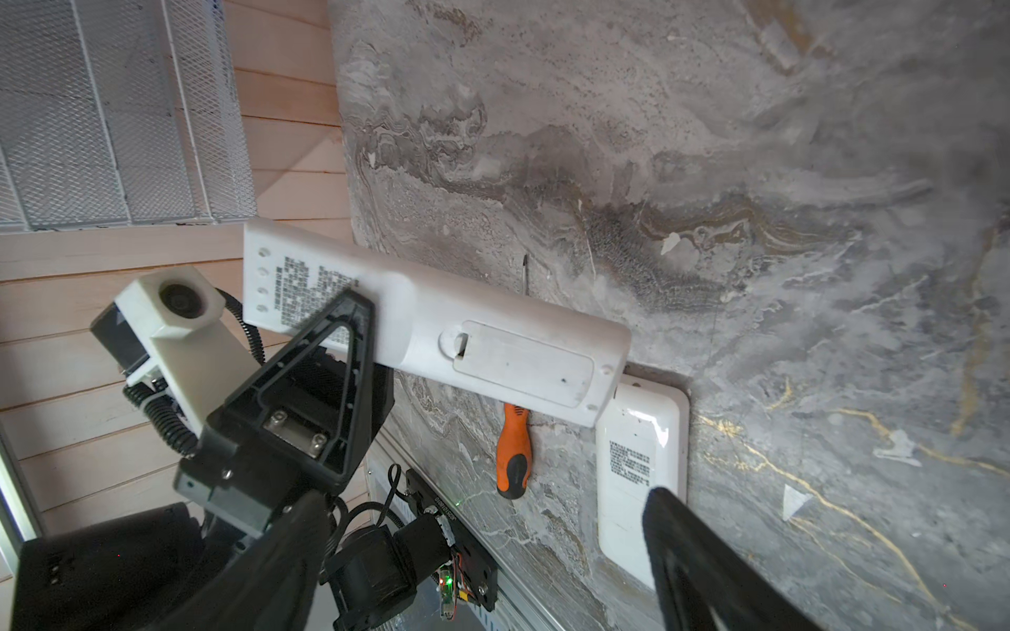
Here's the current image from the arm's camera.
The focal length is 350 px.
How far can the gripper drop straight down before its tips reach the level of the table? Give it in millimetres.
155 mm.
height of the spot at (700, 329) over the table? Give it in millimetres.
0 mm.
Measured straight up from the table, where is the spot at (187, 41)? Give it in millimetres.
165 mm.
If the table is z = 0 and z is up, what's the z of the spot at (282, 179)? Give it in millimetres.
72 mm.
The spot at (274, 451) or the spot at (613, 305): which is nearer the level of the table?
The spot at (613, 305).
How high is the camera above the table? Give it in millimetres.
202 mm.
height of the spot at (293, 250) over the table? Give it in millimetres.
167 mm.
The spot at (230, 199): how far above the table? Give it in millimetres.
154 mm.
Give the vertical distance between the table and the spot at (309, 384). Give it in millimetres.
168 mm.
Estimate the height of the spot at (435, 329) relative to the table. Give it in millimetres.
124 mm.
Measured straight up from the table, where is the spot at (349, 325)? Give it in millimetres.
154 mm.
